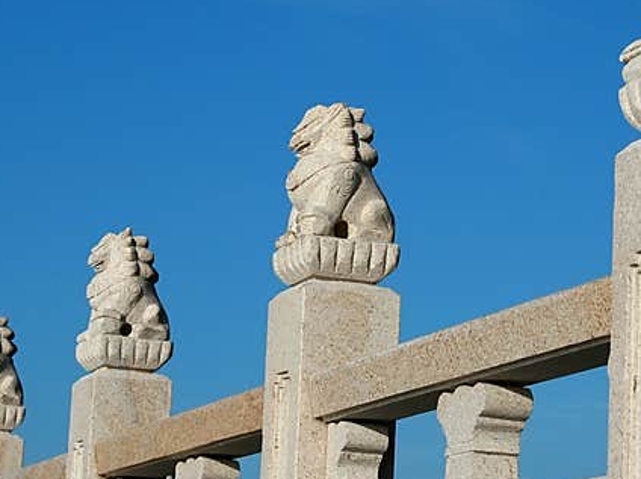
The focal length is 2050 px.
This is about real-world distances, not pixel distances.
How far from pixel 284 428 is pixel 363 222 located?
1035 mm

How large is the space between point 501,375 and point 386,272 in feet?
5.79

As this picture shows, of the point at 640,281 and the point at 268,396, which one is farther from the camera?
the point at 268,396

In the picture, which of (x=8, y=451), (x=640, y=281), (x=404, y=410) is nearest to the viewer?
(x=640, y=281)

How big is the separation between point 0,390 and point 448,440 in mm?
6767

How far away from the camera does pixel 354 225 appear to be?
9.64 meters

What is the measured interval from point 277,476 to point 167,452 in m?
1.54

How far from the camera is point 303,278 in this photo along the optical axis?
31.3ft

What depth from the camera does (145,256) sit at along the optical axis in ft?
39.7

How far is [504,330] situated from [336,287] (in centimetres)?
180

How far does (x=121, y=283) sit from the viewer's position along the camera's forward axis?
11964 mm

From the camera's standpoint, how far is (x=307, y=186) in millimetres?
9677

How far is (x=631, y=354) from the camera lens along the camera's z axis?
6.91m

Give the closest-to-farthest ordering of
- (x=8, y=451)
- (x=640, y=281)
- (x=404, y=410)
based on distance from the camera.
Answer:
(x=640, y=281) → (x=404, y=410) → (x=8, y=451)

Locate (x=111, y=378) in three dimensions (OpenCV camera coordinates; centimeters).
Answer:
(-122, 81, 1186)

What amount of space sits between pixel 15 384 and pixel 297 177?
5318 mm

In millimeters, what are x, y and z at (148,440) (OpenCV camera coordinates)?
(-939, 1100, 11169)

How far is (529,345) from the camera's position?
7.69m

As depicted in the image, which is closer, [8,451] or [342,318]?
[342,318]

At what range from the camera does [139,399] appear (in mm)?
11859

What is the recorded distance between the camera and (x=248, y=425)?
32.8 ft

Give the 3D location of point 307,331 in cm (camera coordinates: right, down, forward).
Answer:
(-6, 43, 947)

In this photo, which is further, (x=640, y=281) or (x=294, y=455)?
(x=294, y=455)
